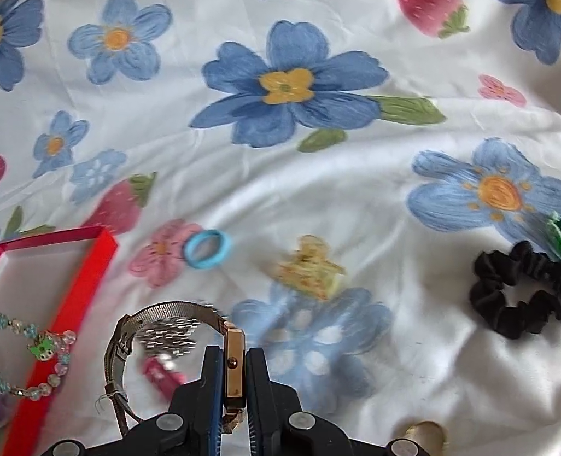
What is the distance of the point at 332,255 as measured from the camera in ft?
0.787

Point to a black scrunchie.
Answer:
(523, 296)

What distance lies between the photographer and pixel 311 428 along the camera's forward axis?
7.3cm

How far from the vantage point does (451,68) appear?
40.7 centimetres

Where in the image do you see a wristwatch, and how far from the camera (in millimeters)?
(234, 363), 111 millimeters

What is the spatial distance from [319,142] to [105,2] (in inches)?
17.25

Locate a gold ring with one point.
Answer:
(422, 432)

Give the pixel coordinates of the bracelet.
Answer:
(31, 359)

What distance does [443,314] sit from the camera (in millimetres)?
185

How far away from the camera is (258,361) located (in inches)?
4.26

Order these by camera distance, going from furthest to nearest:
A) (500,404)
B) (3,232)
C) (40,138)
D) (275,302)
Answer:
(40,138), (3,232), (275,302), (500,404)

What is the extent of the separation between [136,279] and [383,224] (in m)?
0.215

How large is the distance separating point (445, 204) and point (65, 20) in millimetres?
620

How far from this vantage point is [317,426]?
74 mm

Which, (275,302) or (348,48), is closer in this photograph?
(275,302)

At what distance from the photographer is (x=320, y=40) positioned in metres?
0.466

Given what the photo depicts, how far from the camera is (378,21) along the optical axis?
0.441m

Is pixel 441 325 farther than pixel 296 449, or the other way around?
pixel 441 325

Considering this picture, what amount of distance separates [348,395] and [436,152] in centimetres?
24.4

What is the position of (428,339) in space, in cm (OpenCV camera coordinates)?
(8.9, 6.1, 17.6)

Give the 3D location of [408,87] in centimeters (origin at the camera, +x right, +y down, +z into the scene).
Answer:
(17.3, -18.8, 39.7)
